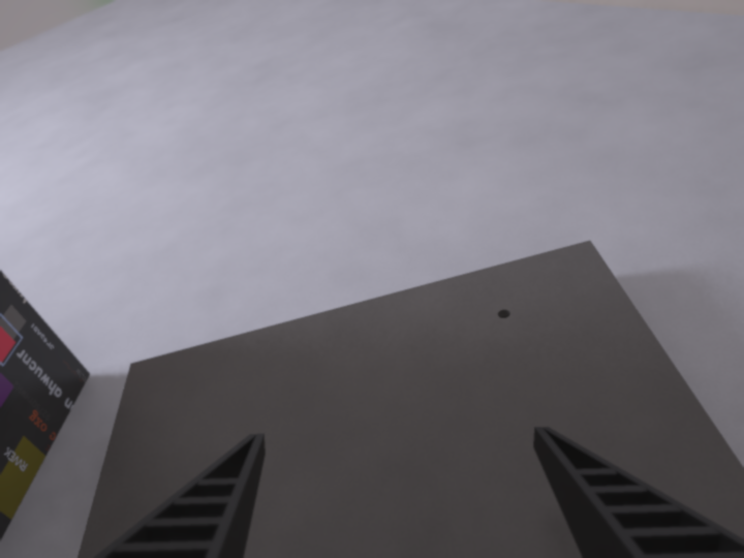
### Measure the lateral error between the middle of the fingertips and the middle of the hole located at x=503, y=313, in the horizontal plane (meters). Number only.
0.068

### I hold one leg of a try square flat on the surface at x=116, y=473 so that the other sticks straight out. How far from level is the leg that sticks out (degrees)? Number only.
90

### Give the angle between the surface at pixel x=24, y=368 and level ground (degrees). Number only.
90

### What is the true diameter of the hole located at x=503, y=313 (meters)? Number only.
0.004

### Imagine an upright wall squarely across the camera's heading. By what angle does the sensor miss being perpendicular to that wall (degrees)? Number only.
51

